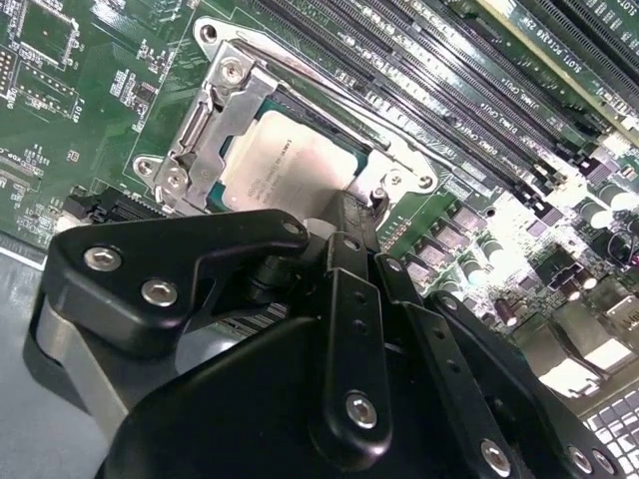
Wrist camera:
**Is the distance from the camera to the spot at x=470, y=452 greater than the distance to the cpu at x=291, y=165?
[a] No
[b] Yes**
a

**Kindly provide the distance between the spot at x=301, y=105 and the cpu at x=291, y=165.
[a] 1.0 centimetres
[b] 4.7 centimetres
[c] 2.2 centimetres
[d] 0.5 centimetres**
c

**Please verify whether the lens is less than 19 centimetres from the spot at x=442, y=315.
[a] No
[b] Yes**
b

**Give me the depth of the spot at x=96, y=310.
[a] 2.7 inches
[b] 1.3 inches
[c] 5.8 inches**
a

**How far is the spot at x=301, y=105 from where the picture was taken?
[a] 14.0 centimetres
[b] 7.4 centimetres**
a

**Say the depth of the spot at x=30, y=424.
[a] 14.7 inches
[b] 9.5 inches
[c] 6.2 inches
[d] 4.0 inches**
c

